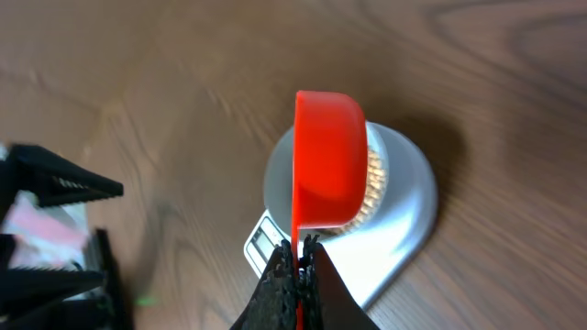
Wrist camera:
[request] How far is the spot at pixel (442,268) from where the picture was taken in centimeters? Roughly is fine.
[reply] approximately 25 cm
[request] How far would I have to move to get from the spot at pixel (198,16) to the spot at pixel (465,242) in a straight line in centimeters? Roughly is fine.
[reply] approximately 71 cm
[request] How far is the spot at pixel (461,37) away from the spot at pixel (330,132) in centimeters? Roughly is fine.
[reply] approximately 29 cm
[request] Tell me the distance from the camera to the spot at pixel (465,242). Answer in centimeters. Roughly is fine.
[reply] approximately 25 cm
